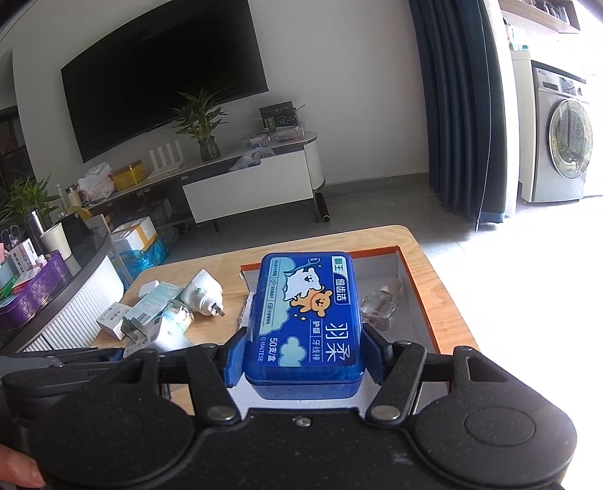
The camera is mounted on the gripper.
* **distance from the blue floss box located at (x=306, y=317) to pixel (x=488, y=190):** 125.9cm.
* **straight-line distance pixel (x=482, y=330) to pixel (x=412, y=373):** 81.8cm.
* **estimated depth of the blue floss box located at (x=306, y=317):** 12.6cm.
